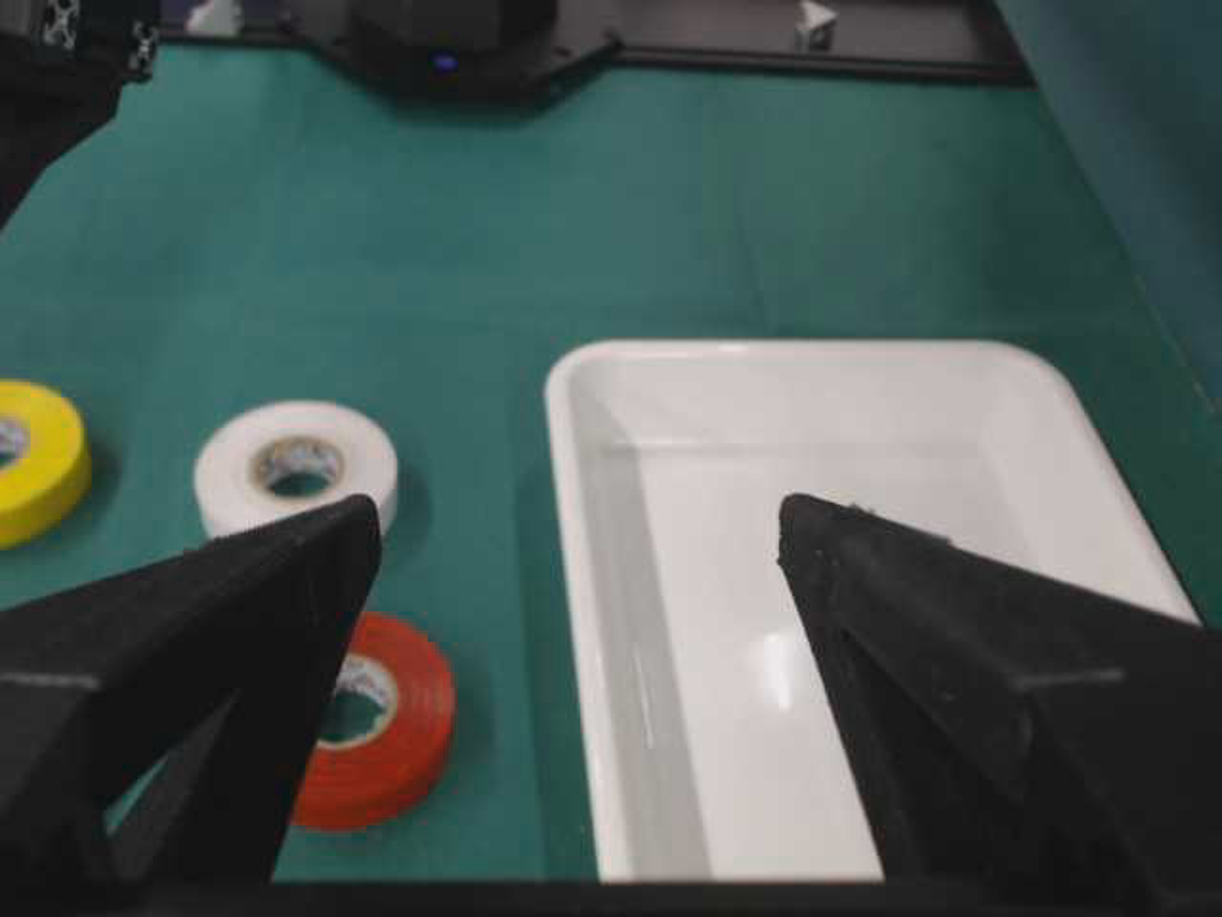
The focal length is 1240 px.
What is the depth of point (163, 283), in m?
0.57
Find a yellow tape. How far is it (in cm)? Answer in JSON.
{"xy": [44, 472], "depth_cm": 46.0}
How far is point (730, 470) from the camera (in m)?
0.52
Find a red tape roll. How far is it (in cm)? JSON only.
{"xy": [363, 782], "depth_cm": 38.2}
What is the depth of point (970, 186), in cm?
70.2
